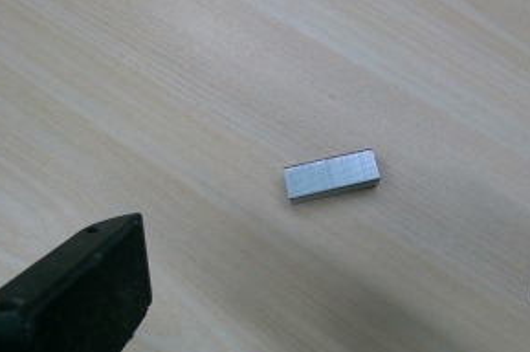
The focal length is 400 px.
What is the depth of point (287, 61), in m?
0.17
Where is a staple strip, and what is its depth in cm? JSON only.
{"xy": [332, 175], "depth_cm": 14.5}
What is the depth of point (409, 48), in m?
0.17
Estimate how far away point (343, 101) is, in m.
0.16
